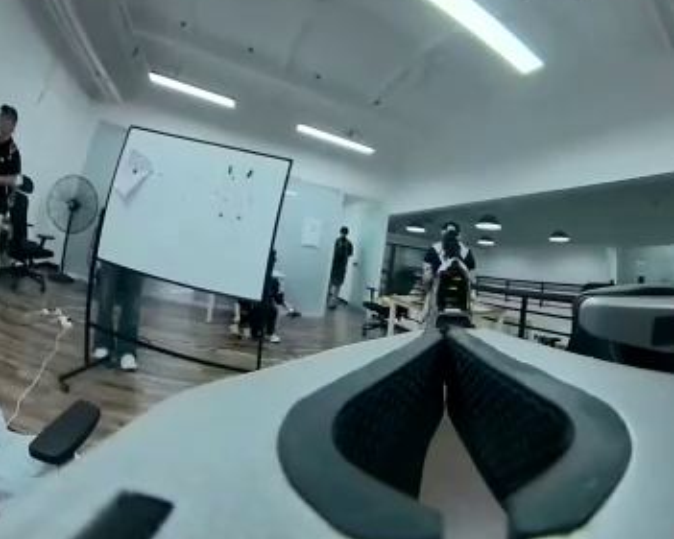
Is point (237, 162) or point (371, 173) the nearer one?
point (237, 162)
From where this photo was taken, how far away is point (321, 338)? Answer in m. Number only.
4.16
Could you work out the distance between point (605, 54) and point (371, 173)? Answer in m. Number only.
4.25
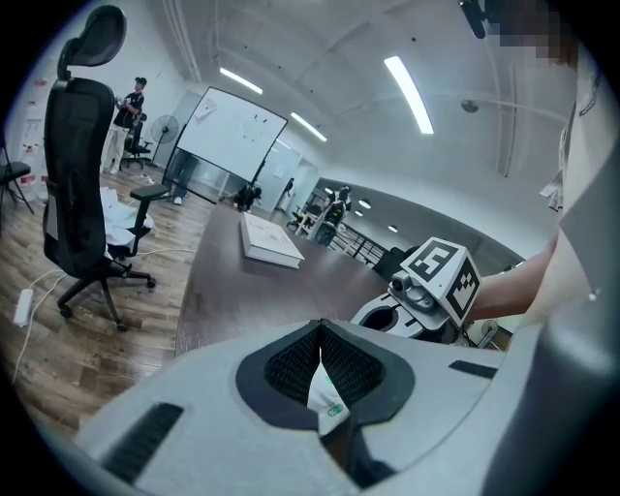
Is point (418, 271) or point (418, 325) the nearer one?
point (418, 325)
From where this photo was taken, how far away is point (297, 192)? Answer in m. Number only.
5.09
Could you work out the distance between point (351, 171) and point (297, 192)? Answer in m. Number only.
1.99
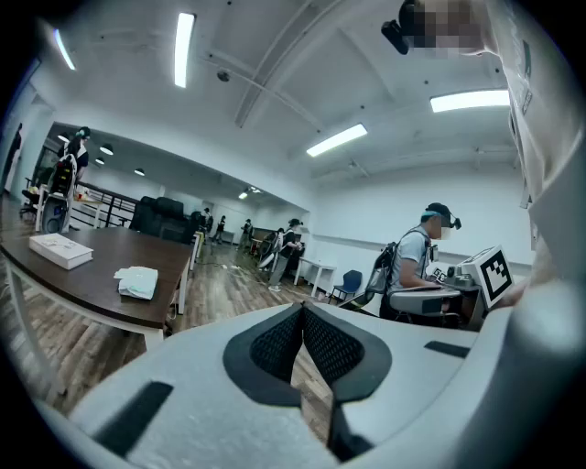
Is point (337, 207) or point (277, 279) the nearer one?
point (277, 279)
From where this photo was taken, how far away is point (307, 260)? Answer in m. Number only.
3.40
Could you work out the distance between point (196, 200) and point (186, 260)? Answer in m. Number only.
5.16
